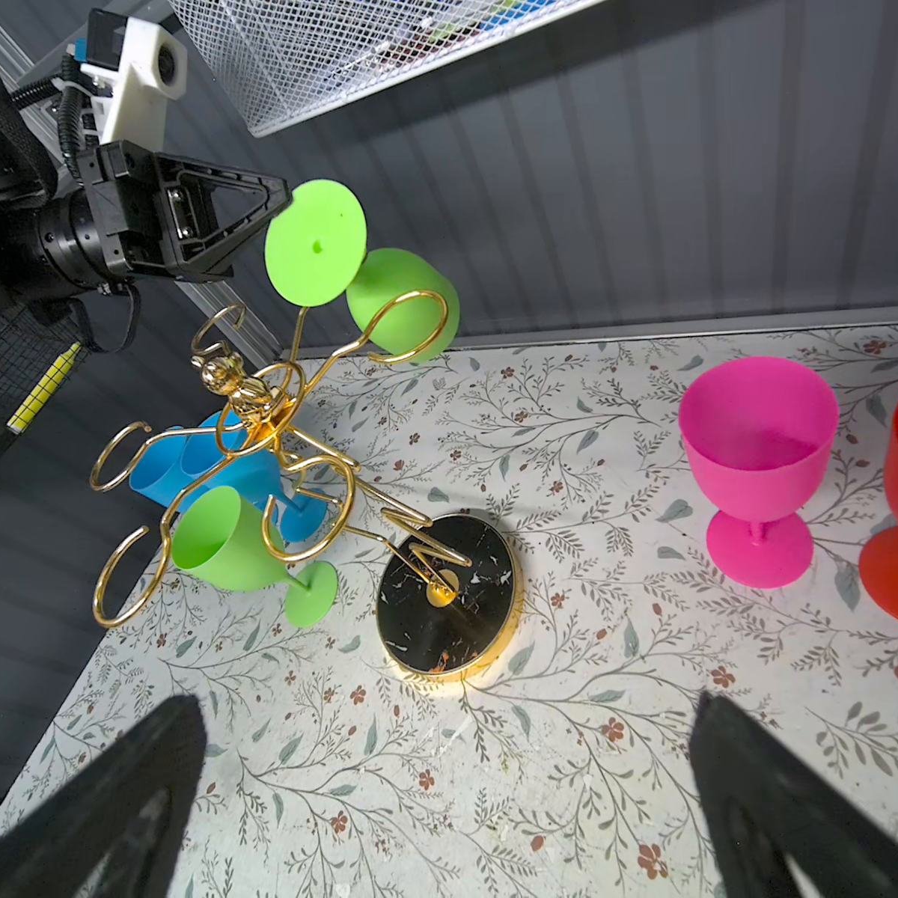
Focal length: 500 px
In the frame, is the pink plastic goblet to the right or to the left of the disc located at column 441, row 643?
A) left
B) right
B
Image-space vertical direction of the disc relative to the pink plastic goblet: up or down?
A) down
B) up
A
